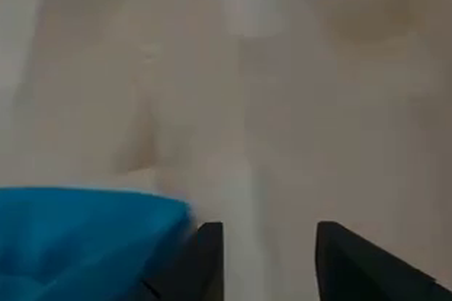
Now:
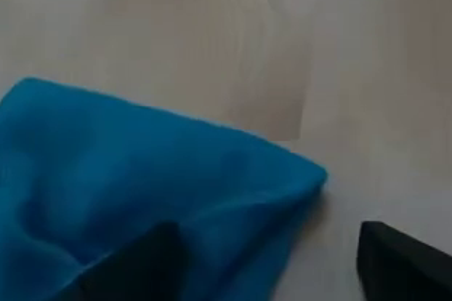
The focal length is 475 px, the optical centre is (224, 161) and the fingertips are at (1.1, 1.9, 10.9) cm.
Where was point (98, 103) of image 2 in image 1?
[41, 193]
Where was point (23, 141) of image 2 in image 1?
out of view
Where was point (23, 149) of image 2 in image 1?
out of view
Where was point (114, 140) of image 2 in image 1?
[54, 213]
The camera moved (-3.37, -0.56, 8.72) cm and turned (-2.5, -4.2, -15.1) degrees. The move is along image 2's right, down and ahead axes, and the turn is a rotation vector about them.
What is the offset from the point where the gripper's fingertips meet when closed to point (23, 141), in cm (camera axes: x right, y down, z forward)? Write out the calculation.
In image 1: out of view, so can't triangulate
Estimated depth ≈ 11.5 cm
Right of the camera = (x − centre x) × depth / focal length = (23 − 224) × 11.5 / 475 = -4.9 cm
Down from the camera = (y − centre y) × depth / focal length = (141 − 161) × 11.5 / 475 = -0.5 cm
From the fingertips = (right, down, depth) − fingertips = (-4.9, -0.5, 11.5) − (1.1, 1.9, 10.9) = (-6.0, -2.4, 0.6) cm
Between the fingers? no
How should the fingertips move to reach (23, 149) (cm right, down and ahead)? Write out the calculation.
In image 1: out of view, so can't triangulate
Estimated depth ≈ 11.4 cm
Right of the camera = (x − centre x) × depth / focal length = (23 − 224) × 11.4 / 475 = -4.8 cm
Down from the camera = (y − centre y) × depth / focal length = (149 − 161) × 11.4 / 475 = -0.3 cm
From the fingertips = (right, down, depth) − fingertips = (-4.8, -0.3, 11.4) − (1.1, 1.9, 10.9) = (-5.9, -2.2, 0.5) cm
Between the fingers? no
